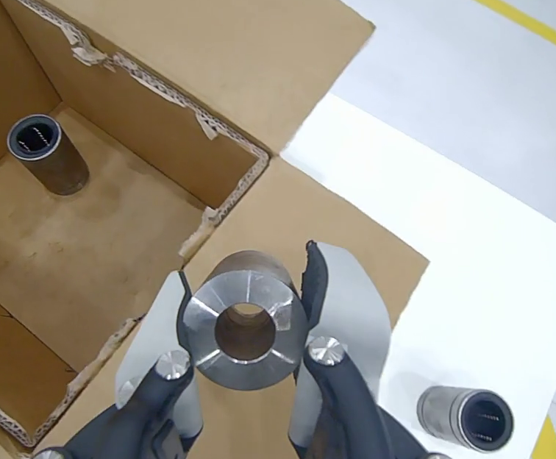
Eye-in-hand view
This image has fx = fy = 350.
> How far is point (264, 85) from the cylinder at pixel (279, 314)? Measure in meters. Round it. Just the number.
0.20
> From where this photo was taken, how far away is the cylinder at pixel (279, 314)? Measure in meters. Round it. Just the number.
0.10
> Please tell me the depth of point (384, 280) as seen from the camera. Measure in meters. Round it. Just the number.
0.21
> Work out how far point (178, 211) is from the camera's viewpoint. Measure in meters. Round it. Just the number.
0.38
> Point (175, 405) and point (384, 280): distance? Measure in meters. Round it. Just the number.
0.16
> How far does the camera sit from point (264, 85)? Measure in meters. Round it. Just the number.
0.25
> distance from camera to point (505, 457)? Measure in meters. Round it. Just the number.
0.33
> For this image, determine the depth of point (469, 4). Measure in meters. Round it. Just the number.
1.60
